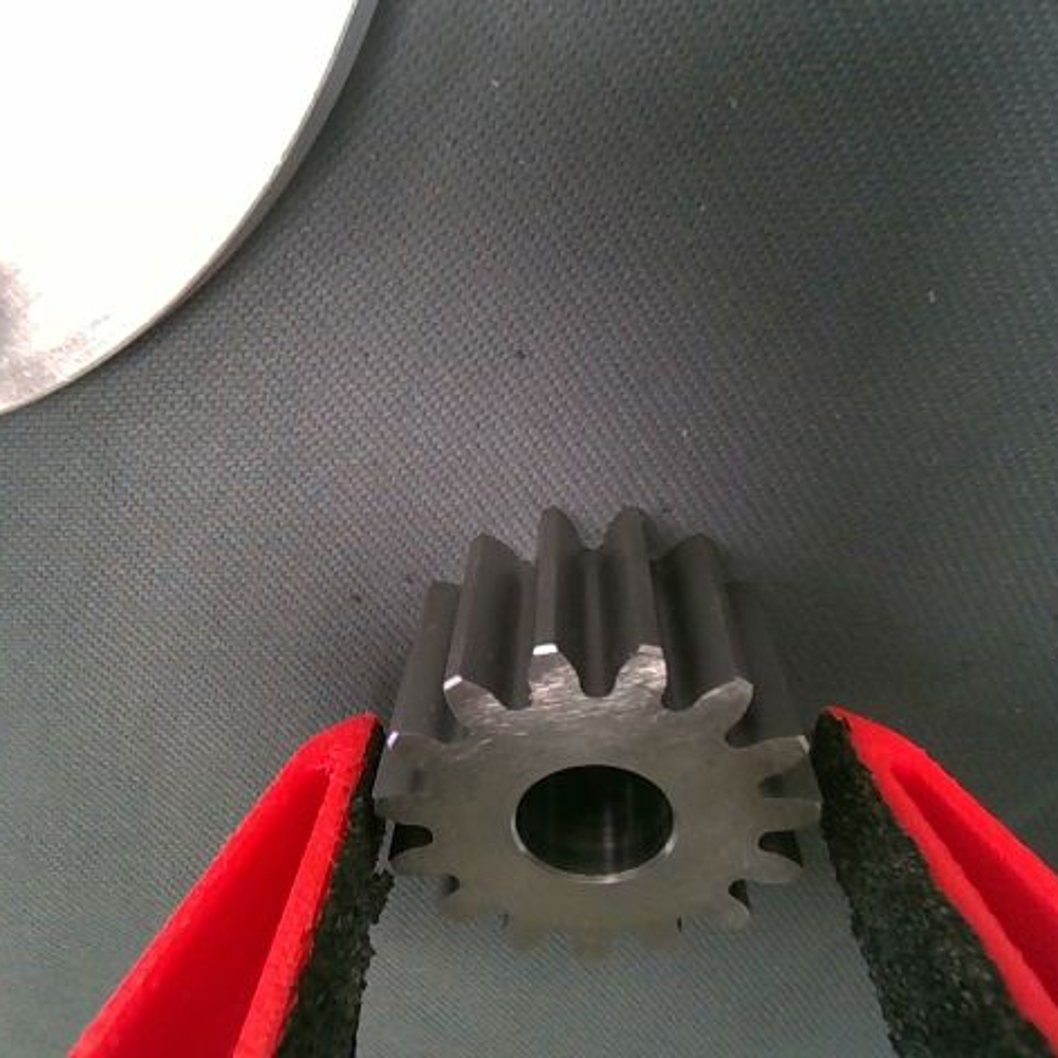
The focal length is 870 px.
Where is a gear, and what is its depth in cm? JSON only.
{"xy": [554, 738], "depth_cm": 7.7}
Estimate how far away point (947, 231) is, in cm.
7.9
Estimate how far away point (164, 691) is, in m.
0.110
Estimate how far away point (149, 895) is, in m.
0.130
